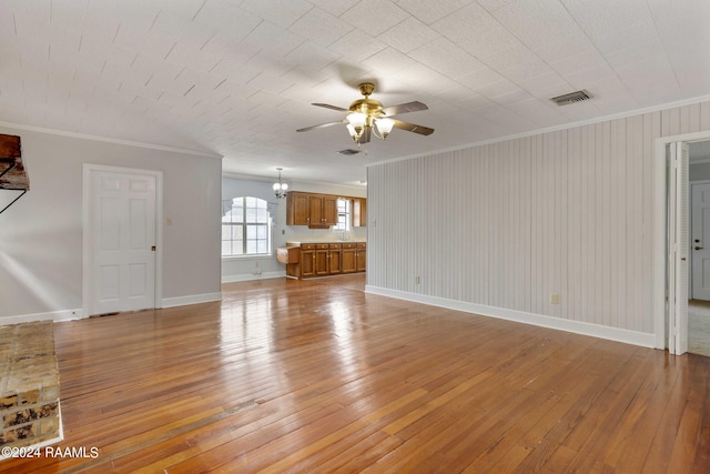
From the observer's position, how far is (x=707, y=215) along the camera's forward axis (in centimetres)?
592

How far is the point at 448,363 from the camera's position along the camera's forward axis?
3111mm

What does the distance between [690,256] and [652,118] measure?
13.4 ft

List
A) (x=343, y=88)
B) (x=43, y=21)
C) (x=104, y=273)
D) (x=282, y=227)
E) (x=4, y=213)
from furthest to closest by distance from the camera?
(x=282, y=227), (x=104, y=273), (x=4, y=213), (x=343, y=88), (x=43, y=21)

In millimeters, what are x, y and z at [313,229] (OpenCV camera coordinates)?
(-1097, -205, 9328)

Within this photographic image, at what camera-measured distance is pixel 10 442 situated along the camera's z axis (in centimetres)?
184

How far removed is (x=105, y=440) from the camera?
1.97 metres

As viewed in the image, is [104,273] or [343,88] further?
[104,273]

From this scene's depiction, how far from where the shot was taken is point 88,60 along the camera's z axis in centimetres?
262

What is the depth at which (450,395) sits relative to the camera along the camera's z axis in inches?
98.6

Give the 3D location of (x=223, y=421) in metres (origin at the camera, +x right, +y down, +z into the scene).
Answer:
(-0.80, 1.12, 2.16)

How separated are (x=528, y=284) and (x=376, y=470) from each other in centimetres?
351

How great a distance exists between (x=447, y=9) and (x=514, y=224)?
3.26 m

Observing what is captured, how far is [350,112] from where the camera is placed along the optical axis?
3051mm

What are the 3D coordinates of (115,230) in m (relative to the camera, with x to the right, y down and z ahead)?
(-3.34, -0.09, 4.95)

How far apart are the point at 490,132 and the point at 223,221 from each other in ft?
19.3

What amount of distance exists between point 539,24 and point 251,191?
7048 mm

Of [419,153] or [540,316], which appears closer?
[540,316]

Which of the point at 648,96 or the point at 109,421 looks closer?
the point at 109,421

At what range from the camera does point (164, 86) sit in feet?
10.1

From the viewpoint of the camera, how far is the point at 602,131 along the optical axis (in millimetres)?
3863

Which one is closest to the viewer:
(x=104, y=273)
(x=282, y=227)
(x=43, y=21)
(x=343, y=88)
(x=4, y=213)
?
(x=43, y=21)

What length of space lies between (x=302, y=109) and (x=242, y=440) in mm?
2950
